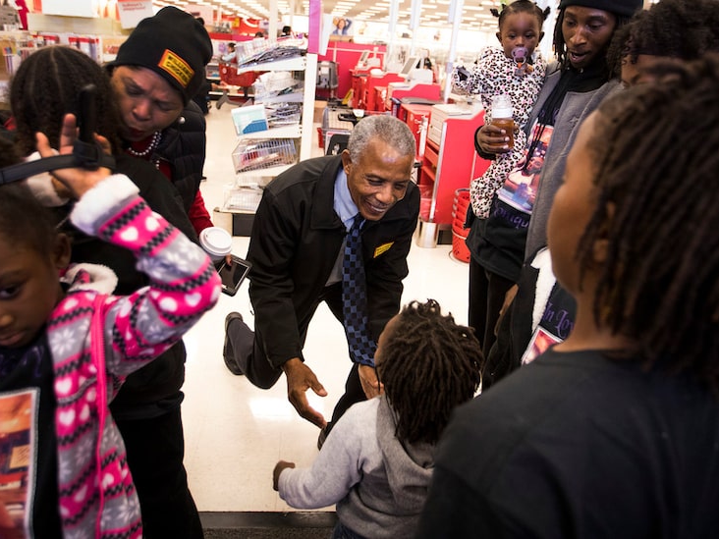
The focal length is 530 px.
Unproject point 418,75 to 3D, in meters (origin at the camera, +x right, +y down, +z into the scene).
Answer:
(0.91, -2.97, 8.12)

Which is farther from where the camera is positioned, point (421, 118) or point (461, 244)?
point (421, 118)

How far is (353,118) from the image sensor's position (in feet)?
23.0

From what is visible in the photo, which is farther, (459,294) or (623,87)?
(459,294)

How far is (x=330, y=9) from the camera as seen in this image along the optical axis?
1579 inches

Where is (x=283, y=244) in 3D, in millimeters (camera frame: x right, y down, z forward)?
(-288, -93, 2010)

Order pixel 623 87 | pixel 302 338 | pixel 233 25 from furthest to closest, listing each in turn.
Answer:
1. pixel 233 25
2. pixel 302 338
3. pixel 623 87

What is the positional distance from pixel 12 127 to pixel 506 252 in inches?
62.9

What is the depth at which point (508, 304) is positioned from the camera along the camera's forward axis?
1.81 m

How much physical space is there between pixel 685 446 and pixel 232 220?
15.0 ft

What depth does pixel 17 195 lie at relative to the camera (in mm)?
922

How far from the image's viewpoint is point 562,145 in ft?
4.99

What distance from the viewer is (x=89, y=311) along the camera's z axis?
0.95 meters

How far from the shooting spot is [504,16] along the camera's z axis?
3.29 meters

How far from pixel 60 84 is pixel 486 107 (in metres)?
2.85

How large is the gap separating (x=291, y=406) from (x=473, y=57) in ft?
49.2

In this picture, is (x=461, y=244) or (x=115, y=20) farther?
(x=115, y=20)

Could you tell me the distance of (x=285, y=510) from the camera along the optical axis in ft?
6.57

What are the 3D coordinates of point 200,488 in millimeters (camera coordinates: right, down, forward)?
(-623, 860, 2083)

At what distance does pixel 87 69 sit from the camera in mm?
1156

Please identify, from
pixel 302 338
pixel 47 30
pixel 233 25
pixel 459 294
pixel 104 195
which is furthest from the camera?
pixel 233 25

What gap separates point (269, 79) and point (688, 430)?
178 inches

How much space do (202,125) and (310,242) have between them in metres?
0.77
